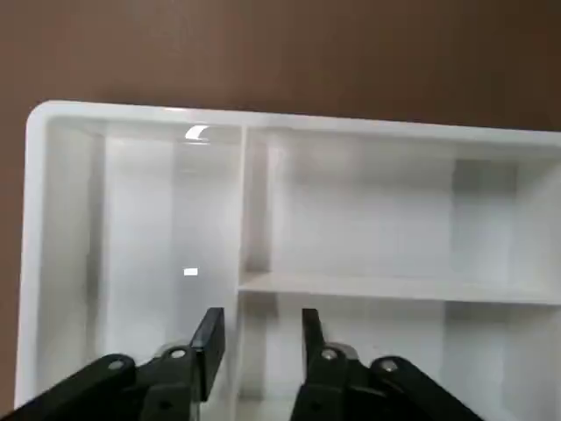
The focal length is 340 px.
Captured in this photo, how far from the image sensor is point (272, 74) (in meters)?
0.17

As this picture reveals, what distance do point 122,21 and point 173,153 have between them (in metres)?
0.07

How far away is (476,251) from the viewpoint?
176 millimetres

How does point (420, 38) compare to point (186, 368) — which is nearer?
point (186, 368)

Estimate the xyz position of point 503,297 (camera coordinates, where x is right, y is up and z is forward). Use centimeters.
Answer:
(10.3, -3.8, 15.6)

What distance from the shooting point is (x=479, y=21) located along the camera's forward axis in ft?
0.58

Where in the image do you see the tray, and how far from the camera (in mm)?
(289,264), 172 mm

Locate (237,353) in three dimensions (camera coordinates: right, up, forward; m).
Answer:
(-0.022, -0.069, 0.169)

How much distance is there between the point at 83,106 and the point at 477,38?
19.4cm

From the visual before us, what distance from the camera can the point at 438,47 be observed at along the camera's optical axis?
0.575ft

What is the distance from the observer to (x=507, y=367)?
17.5 cm

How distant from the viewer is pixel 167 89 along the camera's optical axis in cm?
17.2

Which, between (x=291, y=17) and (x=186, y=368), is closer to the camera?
(x=186, y=368)

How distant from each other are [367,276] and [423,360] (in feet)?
0.18

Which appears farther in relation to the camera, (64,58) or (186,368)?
(64,58)

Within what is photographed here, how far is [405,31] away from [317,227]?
11.1 centimetres

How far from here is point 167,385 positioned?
0.09 metres

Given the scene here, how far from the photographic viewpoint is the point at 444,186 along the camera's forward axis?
0.17 m
